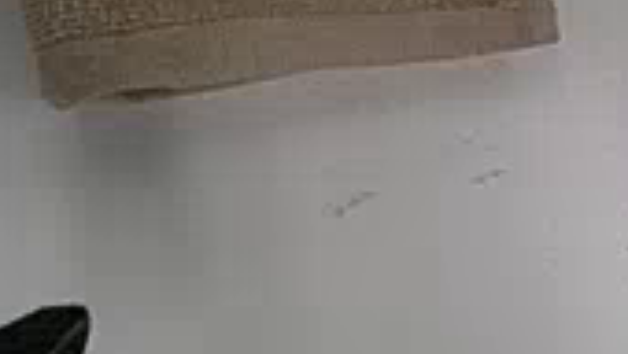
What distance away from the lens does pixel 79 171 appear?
0.779 ft

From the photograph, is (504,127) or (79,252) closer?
(79,252)

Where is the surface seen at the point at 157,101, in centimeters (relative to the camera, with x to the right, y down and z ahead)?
(-4.5, -2.3, 24.2)

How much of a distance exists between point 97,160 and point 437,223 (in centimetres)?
10.9

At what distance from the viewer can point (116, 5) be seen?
8.85 inches

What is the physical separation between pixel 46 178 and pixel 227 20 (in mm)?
67

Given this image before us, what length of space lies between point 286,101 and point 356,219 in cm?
4.4

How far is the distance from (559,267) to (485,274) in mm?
30

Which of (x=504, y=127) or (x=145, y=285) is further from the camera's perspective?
(x=504, y=127)

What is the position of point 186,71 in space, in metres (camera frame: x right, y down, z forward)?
(-0.035, -0.030, 0.226)

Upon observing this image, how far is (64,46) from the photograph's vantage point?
0.217m

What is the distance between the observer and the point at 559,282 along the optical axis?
28.3cm

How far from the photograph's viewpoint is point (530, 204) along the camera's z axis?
279mm

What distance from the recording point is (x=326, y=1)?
9.87 inches

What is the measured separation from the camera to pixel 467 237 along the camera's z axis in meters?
0.273

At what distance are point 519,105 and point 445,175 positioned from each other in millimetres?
38

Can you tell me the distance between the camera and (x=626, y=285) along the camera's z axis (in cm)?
29.1

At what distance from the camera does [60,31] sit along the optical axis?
218 mm

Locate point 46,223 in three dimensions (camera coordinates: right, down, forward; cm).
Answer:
(-7.4, 1.2, 23.6)

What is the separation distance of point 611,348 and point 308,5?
16.6 centimetres
